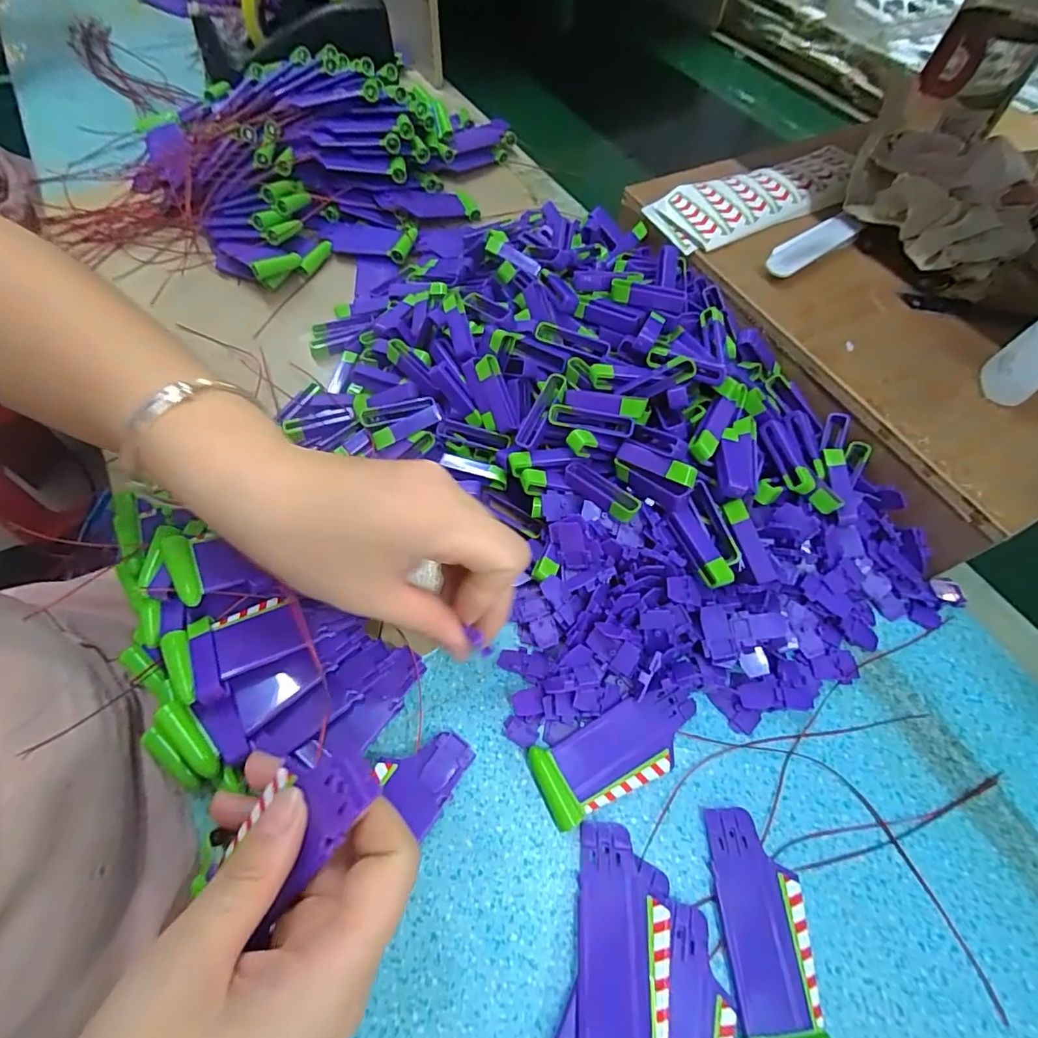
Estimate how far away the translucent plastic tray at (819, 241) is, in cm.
36.6
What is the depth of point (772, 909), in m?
0.217
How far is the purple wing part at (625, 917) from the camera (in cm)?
21.4
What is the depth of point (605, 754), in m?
0.250
